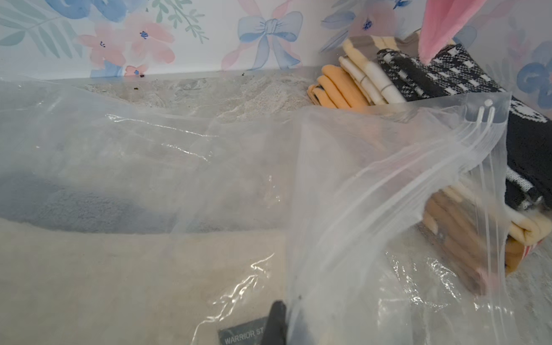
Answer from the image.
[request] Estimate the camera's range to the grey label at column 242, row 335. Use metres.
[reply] about 0.246 metres
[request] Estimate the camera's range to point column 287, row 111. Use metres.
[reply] about 0.526 metres
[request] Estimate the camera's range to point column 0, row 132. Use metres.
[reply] about 0.387 metres
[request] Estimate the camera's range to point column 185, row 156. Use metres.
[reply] about 0.419 metres
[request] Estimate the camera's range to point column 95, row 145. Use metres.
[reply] about 0.401 metres
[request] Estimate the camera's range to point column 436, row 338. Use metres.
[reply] about 0.338 metres
